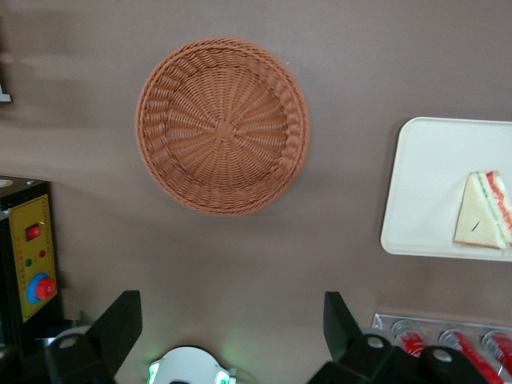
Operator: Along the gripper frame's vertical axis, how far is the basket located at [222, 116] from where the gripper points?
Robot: The gripper should go 5.0 inches up.
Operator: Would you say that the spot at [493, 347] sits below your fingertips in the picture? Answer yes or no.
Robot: Yes.
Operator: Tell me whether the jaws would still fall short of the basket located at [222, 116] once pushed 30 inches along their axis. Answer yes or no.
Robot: No
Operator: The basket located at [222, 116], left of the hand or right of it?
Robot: Left, no doubt.
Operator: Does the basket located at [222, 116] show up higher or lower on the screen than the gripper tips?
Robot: In the photo, the basket located at [222, 116] appears higher than the gripper tips.
